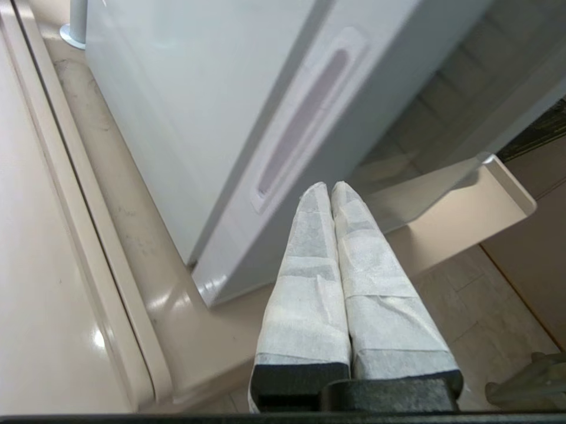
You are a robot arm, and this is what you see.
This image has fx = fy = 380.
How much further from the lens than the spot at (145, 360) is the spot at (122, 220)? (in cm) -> 10.0 centimetres.
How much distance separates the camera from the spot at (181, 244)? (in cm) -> 42.0 centimetres.
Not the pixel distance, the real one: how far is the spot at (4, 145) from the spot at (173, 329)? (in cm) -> 27.7 centimetres.
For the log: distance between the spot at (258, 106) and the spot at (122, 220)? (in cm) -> 25.4 centimetres.
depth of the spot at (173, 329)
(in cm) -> 38.6 centimetres.
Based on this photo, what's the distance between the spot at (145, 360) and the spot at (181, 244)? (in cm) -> 12.6 centimetres.
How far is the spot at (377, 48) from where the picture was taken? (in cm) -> 18.5 centimetres.
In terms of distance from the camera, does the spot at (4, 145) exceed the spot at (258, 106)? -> Yes.
